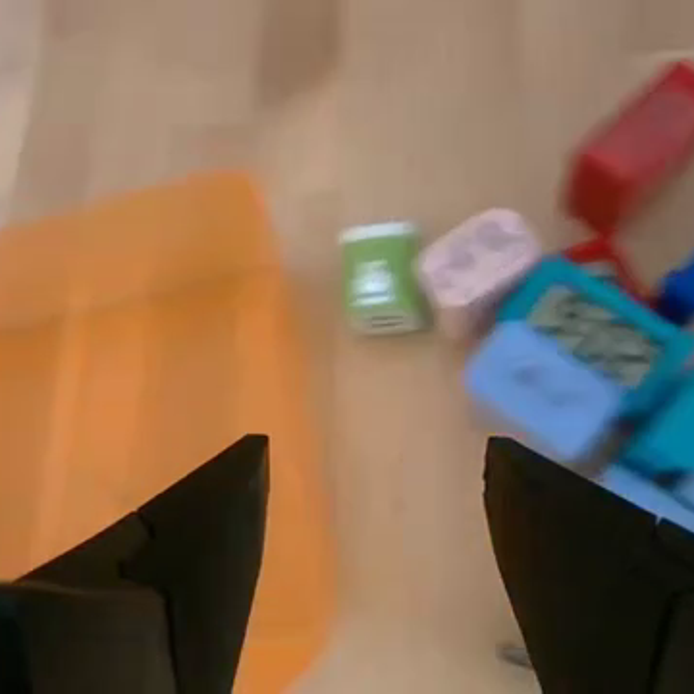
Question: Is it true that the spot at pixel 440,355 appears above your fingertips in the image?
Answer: yes

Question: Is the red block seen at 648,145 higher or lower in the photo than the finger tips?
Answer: higher

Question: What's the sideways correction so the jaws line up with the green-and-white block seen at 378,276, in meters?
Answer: 0.015 meters to the right

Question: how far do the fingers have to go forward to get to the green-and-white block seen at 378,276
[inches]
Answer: about 6.0 inches

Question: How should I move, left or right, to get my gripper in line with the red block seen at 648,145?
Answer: right

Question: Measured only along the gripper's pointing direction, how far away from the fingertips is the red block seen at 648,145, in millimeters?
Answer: about 155 millimeters

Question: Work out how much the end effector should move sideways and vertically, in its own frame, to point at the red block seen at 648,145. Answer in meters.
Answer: 0.117 meters to the right / 0.049 meters up

